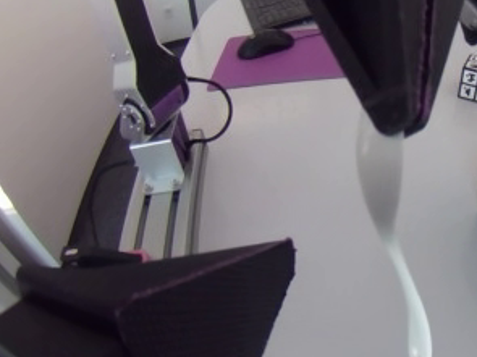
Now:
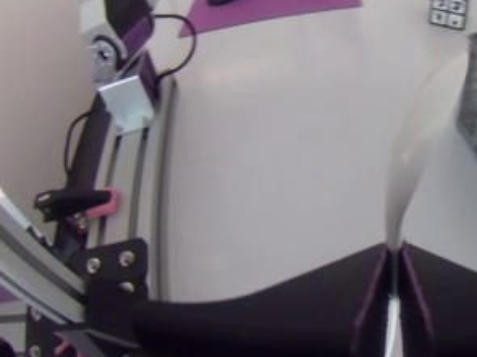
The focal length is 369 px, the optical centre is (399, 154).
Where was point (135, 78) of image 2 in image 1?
[166, 141]
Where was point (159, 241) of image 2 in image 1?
hidden
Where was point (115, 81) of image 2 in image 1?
[145, 142]
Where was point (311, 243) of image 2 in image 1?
[339, 322]
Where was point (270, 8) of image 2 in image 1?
[302, 69]
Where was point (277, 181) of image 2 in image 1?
[307, 258]
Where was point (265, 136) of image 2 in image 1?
[296, 210]
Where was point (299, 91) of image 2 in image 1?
[330, 164]
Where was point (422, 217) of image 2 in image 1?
[446, 302]
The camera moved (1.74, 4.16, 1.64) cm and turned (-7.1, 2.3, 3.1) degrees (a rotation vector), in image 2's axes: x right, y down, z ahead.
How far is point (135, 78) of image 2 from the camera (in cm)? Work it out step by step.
In image 1: (166, 141)
Lens distortion: too large to triangulate
Depth by eye ≈ 32.8 cm
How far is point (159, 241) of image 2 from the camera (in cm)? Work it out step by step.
In image 1: hidden, so can't triangulate
Depth by eye ≈ 28.9 cm
